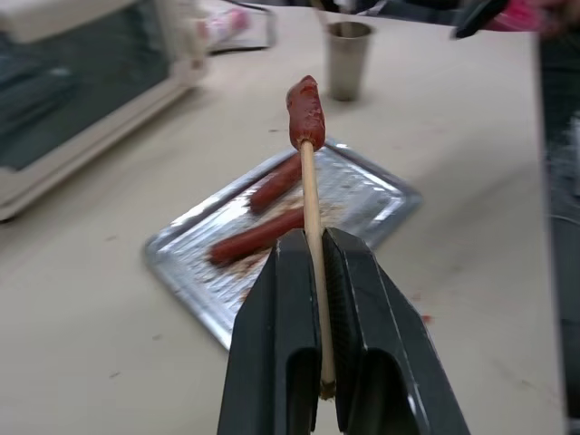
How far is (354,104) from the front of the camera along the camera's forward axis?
18.51 inches

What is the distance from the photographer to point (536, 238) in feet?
0.976

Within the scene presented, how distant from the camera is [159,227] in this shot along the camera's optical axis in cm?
32.3

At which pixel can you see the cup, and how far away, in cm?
(349, 60), 44.0 cm

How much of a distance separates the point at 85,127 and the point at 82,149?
0.075ft

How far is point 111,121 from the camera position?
14.37 inches

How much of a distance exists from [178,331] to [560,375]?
0.808 ft

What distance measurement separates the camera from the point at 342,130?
16.75 inches

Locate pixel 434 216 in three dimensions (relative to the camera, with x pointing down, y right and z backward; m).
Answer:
(-0.003, 0.132, -0.317)

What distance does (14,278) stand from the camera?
29.0 cm

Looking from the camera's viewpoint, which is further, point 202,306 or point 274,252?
point 202,306

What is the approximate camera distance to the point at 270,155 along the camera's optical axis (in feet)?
1.290

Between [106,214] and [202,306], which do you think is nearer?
[202,306]

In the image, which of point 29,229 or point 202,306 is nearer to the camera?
point 202,306

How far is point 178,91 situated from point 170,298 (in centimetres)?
28.6

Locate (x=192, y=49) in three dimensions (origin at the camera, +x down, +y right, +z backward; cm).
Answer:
(-20.5, -11.3, -42.5)

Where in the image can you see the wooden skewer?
(313, 236)

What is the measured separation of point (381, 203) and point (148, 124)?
30.5cm

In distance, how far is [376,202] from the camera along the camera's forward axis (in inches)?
13.09
